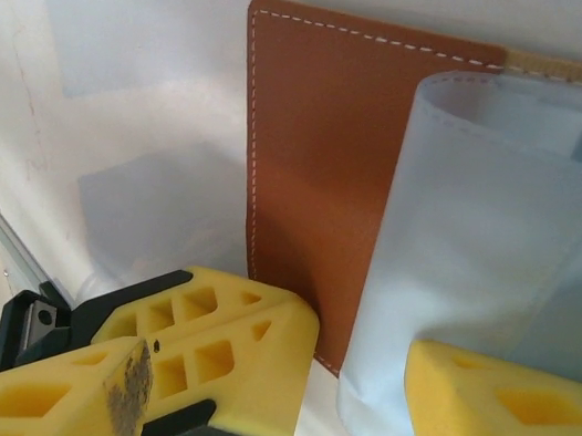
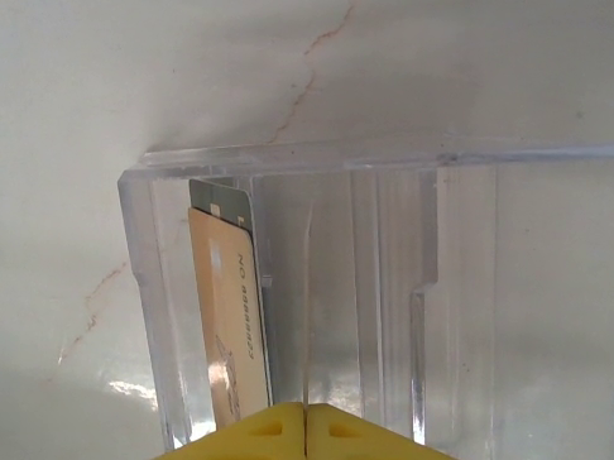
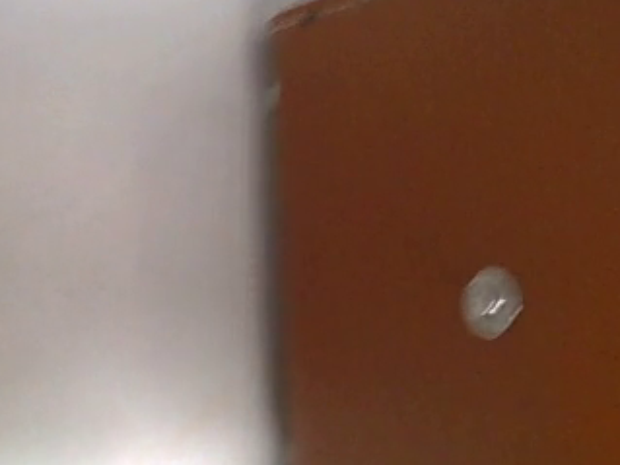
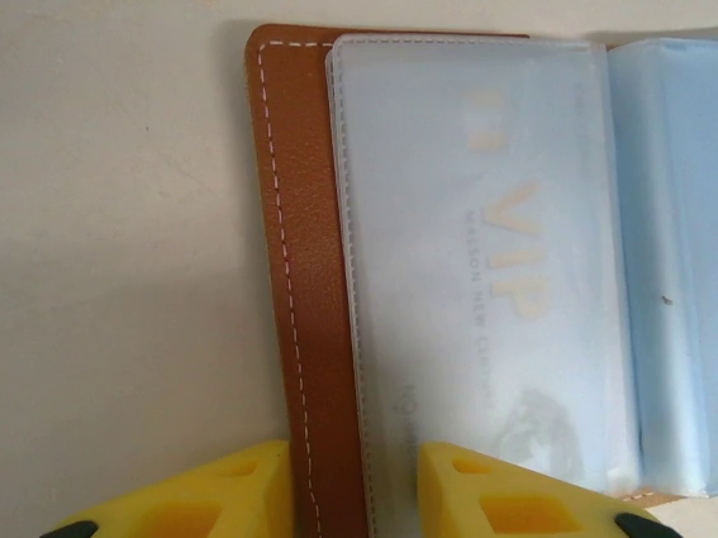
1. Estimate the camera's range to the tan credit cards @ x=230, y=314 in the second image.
~115 mm.
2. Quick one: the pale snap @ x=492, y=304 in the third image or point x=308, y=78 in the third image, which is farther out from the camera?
Point x=308, y=78 in the third image.
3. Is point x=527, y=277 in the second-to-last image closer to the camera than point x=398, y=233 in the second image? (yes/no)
Yes.
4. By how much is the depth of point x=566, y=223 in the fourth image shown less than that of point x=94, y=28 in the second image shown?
47 mm.
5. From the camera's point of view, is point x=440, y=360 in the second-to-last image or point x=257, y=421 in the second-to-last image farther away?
Point x=257, y=421 in the second-to-last image.
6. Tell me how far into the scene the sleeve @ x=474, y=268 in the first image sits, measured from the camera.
~76 mm.
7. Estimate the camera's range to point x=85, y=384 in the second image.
~176 mm.
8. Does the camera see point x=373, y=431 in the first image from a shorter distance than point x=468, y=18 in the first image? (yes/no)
No.
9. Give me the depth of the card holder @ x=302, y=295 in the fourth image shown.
~86 mm.
